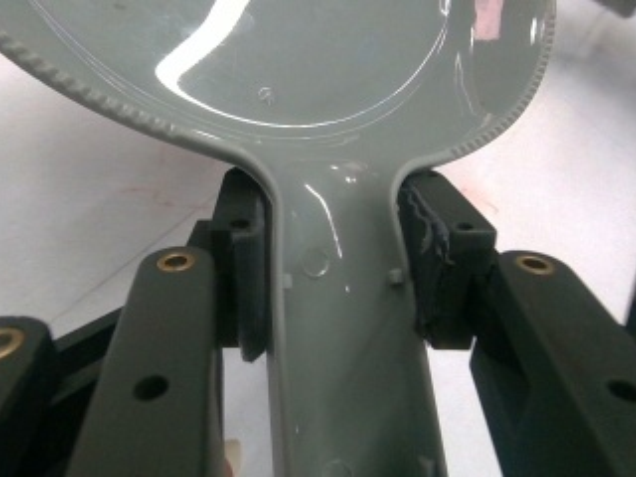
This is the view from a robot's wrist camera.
Query: What's the distance to the spot at pixel [140, 30] from the camera position?
A) 10 centimetres
B) 7 centimetres
Result: A
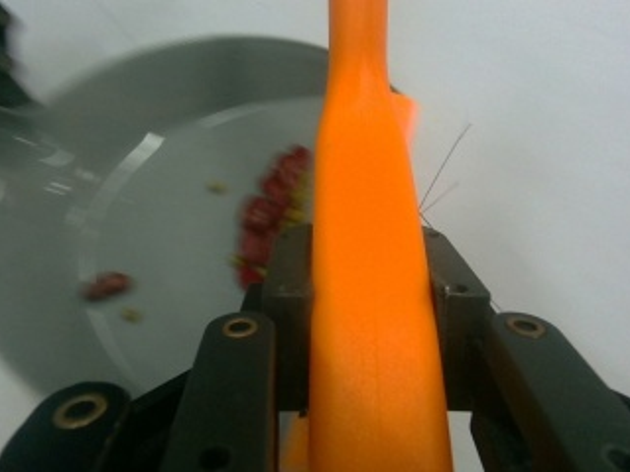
Query: What's the distance to the spot at pixel [489, 443] from the camera position?
A) 14 centimetres
B) 7 centimetres
Result: B
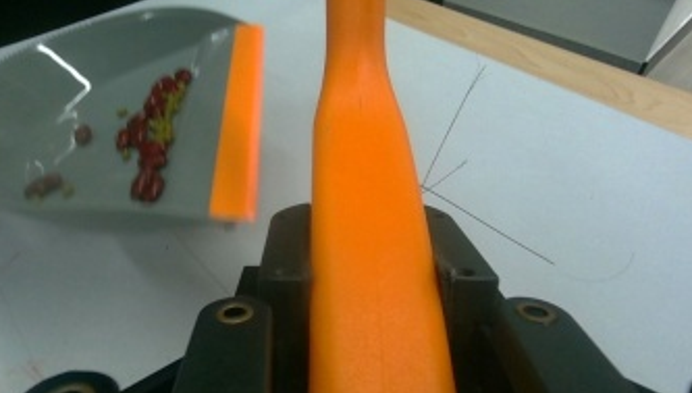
Query: What's the distance to the spot at pixel [40, 219] from the camera position?
A) 48 centimetres
B) 27 centimetres
Result: B
